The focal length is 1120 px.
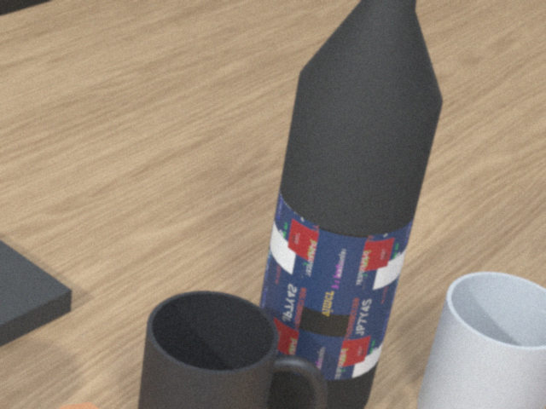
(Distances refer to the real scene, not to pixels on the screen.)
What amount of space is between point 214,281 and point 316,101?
0.890 feet

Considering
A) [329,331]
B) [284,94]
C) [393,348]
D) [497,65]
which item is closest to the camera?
[329,331]

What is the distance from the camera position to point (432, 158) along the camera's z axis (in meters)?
1.112

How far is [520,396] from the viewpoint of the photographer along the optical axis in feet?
2.396

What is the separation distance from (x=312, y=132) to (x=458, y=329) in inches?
6.70

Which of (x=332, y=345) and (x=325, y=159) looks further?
(x=332, y=345)

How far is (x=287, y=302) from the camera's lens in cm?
71.9

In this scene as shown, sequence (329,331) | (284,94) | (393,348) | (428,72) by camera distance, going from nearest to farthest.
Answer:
(428,72)
(329,331)
(393,348)
(284,94)

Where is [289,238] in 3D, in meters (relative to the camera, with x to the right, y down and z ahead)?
(0.010, 0.021, 0.700)

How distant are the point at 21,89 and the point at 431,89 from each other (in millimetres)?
570

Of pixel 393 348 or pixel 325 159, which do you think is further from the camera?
pixel 393 348

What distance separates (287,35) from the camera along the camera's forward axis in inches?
52.16

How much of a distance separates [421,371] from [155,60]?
1.753 ft

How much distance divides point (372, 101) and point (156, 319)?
0.605 ft

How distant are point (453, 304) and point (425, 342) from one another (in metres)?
0.090

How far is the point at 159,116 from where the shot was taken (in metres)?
1.105

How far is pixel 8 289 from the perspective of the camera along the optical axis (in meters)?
0.802

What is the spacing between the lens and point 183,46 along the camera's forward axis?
125.5 centimetres

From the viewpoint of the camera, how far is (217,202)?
0.984 metres

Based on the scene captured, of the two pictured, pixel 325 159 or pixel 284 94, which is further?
pixel 284 94

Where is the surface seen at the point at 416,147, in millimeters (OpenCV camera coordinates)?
(84, -33, 659)

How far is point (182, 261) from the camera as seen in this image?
0.900 m

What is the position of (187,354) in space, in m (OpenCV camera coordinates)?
(-0.055, 0.096, 0.719)
